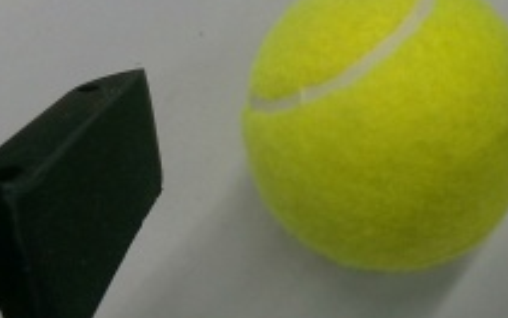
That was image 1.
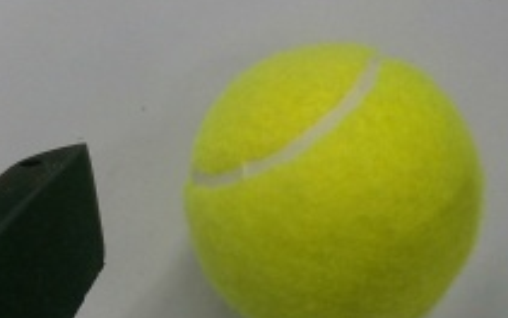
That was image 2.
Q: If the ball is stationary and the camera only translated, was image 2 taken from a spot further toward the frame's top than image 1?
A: Yes
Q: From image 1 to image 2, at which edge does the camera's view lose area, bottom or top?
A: Bottom
